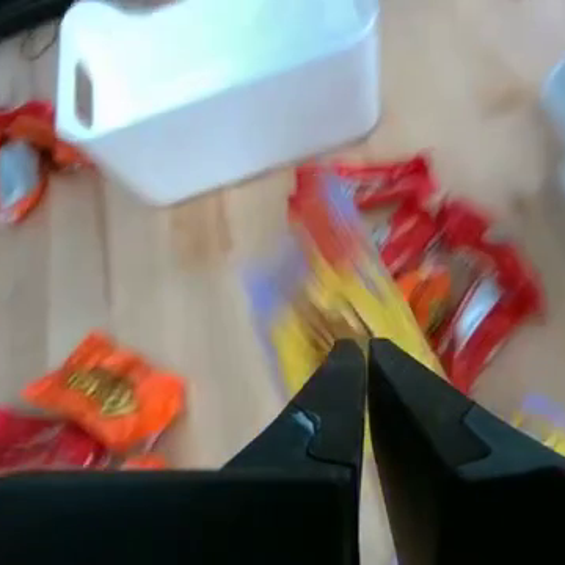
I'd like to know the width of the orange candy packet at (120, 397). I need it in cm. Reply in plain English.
Something like 5.0 cm.

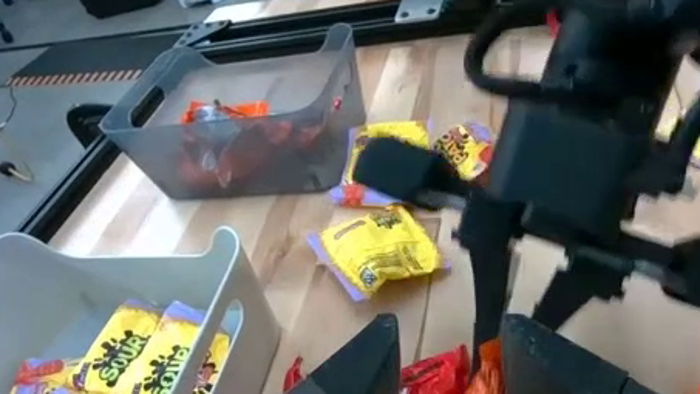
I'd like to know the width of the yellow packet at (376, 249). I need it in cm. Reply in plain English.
Something like 7.0 cm.

